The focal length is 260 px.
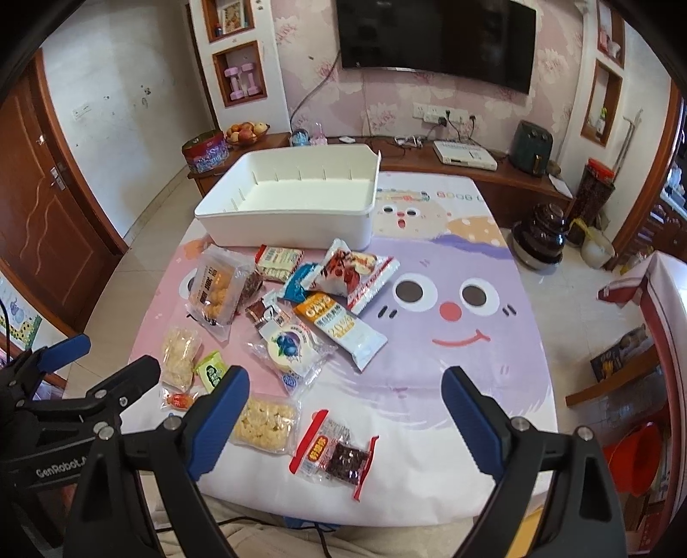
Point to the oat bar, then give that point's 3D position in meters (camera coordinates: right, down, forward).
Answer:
(344, 331), at (0.000, 0.043, 0.318)

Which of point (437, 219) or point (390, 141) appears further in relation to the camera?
point (390, 141)

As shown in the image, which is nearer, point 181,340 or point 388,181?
point 181,340

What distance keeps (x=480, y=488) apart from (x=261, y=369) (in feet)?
1.00

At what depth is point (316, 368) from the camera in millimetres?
310

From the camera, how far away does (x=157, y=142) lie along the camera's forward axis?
1.70m

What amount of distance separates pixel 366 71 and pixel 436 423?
158.2cm

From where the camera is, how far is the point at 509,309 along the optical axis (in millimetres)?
333

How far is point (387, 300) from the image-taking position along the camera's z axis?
361 mm

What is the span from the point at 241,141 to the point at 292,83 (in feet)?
1.55

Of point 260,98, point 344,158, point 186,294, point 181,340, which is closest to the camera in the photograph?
point 181,340

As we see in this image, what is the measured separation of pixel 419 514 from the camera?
0.656ft

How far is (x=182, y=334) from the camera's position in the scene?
0.33 metres

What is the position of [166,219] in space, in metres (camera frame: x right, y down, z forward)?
(-1.476, -0.639, 1.761)

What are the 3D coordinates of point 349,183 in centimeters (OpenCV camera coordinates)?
(1.1, -24.6, 53.9)

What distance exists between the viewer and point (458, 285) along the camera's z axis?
367 mm

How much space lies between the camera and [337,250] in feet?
1.09

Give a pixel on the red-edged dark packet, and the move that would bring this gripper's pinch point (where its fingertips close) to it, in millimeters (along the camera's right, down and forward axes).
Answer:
(335, 451), offset (-10, 126, 112)

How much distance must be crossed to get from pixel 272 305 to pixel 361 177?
0.36 m
